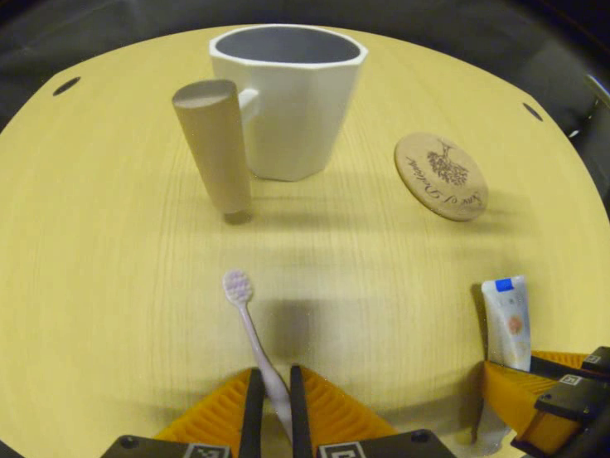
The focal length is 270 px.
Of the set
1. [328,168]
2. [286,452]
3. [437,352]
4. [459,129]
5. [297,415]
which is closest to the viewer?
[297,415]

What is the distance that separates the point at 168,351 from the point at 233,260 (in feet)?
0.256

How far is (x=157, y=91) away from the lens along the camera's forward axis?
0.744 ft

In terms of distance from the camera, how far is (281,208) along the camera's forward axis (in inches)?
6.99

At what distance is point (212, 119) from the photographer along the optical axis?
0.083m

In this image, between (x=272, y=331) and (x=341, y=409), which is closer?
(x=341, y=409)

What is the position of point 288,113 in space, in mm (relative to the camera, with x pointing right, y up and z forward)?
(-6, 67, 123)

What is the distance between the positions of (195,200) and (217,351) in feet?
0.379

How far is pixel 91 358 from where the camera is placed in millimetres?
116

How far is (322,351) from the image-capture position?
143 mm

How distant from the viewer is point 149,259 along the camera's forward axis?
0.152 meters

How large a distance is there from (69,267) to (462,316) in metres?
0.300

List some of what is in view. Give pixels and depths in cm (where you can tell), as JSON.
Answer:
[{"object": "cup", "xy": [288, 98]}, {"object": "counter", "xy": [83, 289], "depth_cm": 13.6}, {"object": "toothbrush", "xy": [253, 330], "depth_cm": 14.1}]

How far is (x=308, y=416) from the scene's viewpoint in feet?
0.277

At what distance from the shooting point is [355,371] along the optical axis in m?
0.140

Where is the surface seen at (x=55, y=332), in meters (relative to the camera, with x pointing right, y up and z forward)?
(-0.185, -0.082, 0.117)

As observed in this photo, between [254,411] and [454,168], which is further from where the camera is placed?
[454,168]

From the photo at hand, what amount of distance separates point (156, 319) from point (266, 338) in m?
0.071
